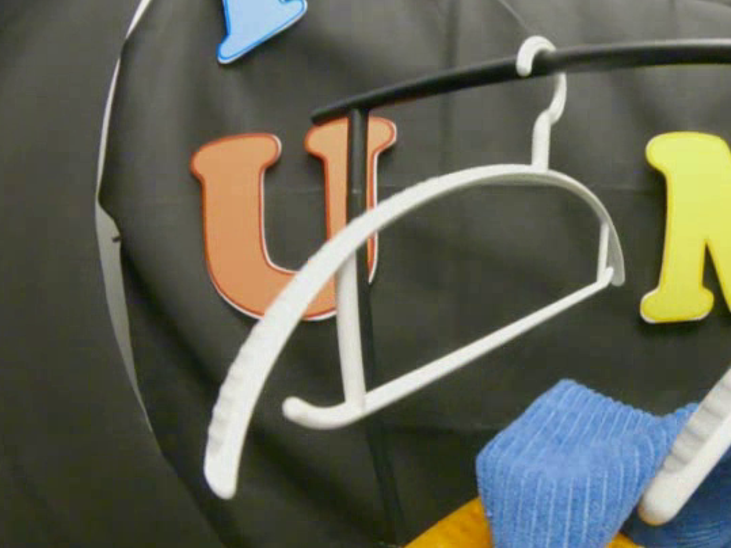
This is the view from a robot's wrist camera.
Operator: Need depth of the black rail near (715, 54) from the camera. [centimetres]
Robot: Somewhere near 12.4 cm.
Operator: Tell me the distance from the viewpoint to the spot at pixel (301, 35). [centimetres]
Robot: 53.7 cm from the camera.
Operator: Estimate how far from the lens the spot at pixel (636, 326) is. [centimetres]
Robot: It's about 46.5 cm away.
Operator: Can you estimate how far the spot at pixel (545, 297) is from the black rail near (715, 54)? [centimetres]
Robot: My estimate is 41.2 cm.
